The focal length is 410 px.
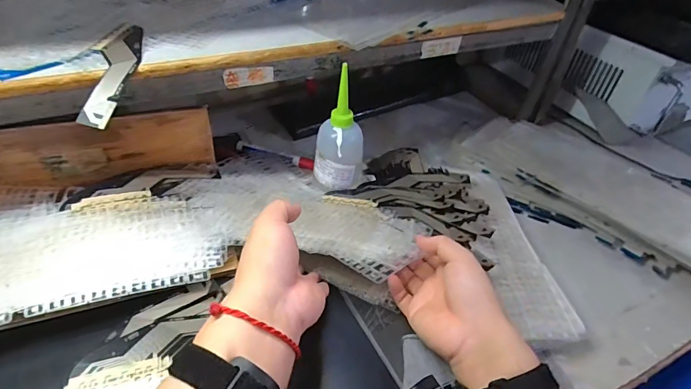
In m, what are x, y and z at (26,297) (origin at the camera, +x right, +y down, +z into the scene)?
(-0.281, 0.091, 0.362)

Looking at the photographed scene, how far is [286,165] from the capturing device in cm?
58.5

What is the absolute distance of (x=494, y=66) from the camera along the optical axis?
3.105ft

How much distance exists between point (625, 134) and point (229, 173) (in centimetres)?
67.9

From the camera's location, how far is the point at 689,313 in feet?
1.569

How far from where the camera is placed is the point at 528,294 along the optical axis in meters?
0.427

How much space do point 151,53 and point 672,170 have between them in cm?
82.4

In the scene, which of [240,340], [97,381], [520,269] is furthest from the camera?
[520,269]

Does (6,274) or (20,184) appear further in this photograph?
(20,184)

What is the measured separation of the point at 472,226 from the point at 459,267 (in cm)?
11.4

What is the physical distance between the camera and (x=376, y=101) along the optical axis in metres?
0.934

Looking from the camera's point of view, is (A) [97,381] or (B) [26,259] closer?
(A) [97,381]

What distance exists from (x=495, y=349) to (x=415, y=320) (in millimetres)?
84

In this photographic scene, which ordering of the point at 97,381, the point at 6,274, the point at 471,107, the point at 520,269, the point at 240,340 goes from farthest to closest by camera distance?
the point at 471,107 → the point at 520,269 → the point at 6,274 → the point at 97,381 → the point at 240,340

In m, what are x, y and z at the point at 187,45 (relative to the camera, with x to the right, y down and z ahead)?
(-0.156, -0.148, 0.408)

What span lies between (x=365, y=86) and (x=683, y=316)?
0.699 meters

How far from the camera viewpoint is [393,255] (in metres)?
0.411

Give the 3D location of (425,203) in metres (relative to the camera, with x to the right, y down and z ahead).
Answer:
(0.098, 0.011, 0.501)

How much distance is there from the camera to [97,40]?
392mm

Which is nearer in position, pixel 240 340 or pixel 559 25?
pixel 240 340

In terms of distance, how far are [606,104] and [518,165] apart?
10.25 inches

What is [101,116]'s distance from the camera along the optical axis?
1.120ft

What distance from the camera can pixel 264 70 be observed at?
1.420 ft
